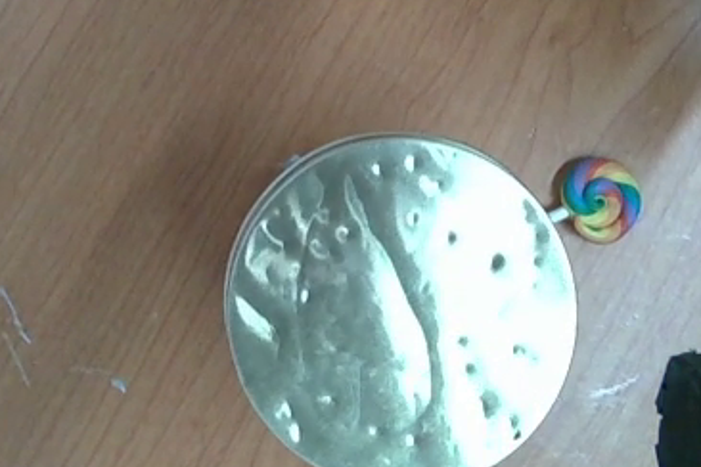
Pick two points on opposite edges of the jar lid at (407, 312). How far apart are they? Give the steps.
Real size ≈ 8.2 cm
Edges: (225, 312), (577, 312)
Apparent size = 577 - 225 = 352 px
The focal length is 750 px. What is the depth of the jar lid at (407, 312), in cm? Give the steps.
Depth = focal length * real size / apparent size = 750 * 8.2 / 352 = 17.5 cm
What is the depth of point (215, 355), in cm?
24.1
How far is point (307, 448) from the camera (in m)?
0.173
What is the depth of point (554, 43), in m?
0.244
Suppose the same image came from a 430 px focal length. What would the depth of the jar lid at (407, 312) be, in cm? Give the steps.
Depth = focal length * real size / apparent size = 430 * 8.2 / 352 = 10.0 cm
